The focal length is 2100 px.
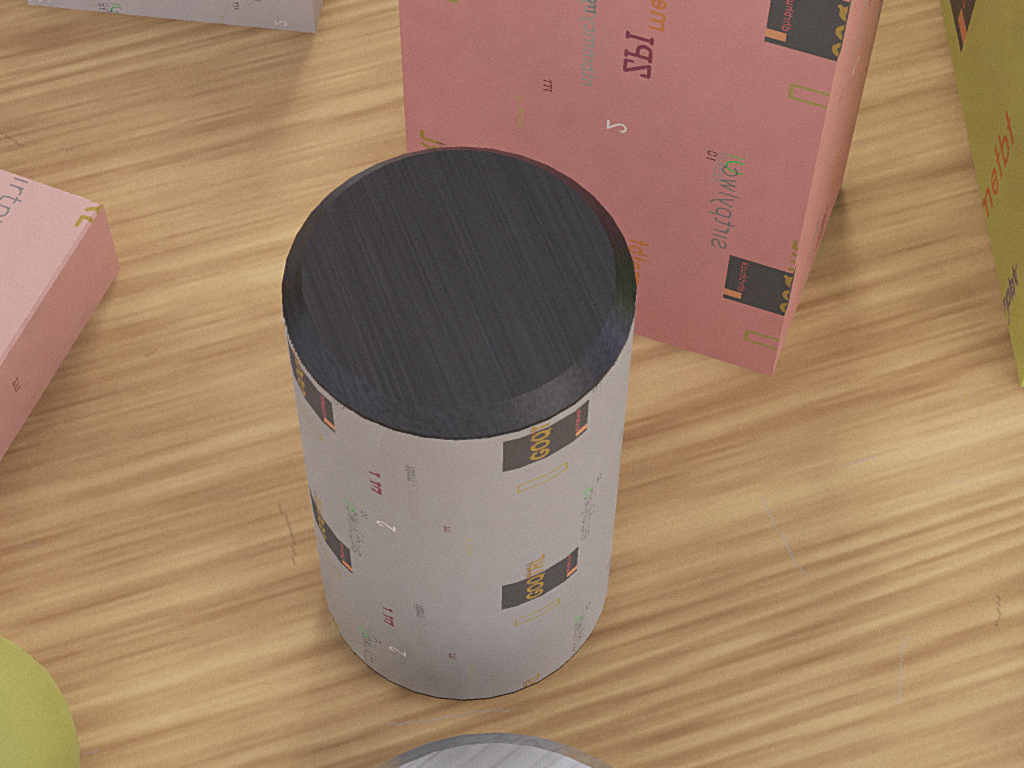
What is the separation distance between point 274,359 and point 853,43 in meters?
0.165

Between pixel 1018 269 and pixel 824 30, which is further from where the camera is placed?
pixel 1018 269

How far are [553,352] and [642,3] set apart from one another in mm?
89

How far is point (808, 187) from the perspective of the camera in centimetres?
45.6

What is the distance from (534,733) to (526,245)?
13.0 cm

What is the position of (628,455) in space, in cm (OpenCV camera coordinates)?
(2.8, 1.7, 50.8)

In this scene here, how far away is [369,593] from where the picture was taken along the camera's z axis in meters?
0.438

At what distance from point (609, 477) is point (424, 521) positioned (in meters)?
0.043

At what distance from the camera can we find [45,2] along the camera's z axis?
22.91 inches

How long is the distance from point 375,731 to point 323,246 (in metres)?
0.130

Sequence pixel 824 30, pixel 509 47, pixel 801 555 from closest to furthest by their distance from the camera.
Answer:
1. pixel 824 30
2. pixel 509 47
3. pixel 801 555

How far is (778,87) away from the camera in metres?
0.433

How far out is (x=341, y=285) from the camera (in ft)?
1.264

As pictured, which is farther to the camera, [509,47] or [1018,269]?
[1018,269]

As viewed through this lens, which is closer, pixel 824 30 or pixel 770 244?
pixel 824 30

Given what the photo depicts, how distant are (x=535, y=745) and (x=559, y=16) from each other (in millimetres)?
151

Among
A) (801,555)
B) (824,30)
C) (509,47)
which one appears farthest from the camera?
(801,555)

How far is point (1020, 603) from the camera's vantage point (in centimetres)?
48.7

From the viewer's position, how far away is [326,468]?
407 mm

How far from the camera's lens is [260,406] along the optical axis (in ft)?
1.688

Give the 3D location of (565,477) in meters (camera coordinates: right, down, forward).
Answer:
(0.010, 0.018, 0.398)

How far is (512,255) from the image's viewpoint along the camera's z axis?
1.277ft

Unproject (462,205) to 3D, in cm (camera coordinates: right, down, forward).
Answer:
(-0.9, -3.4, 39.5)
